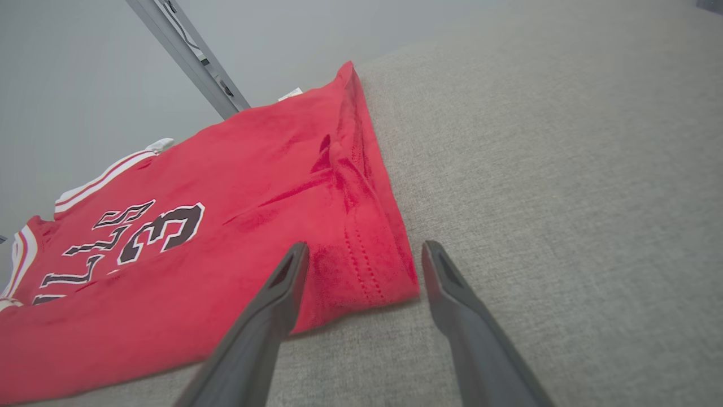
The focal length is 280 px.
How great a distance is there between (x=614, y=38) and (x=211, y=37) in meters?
0.618

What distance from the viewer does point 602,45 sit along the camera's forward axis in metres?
0.172

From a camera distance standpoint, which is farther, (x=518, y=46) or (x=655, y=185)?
(x=518, y=46)

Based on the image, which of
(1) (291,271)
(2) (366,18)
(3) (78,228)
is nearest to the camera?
(1) (291,271)

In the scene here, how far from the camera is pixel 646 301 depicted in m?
0.087

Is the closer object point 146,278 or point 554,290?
point 554,290

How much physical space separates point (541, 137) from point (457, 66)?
108 mm

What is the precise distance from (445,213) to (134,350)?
0.160 metres

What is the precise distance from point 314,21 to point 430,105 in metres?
0.456

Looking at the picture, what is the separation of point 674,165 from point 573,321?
84 mm

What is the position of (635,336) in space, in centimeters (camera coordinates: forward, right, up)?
(8.3, 8.5, -3.4)

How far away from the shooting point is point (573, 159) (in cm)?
12.7

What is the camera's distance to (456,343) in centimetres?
7.5

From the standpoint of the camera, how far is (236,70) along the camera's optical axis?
1.866 feet

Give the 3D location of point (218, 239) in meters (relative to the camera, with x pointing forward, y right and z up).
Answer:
(0.152, -0.078, -0.007)

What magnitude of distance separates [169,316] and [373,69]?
0.271 m

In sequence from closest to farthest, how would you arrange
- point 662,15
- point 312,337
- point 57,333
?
1. point 312,337
2. point 57,333
3. point 662,15

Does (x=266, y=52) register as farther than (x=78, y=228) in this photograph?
Yes

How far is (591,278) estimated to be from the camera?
9.7cm

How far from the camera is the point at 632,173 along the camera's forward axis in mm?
114

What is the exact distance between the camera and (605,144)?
0.414 ft

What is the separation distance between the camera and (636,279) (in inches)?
3.61

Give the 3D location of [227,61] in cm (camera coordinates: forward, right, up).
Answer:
(55.5, -27.0, 33.4)
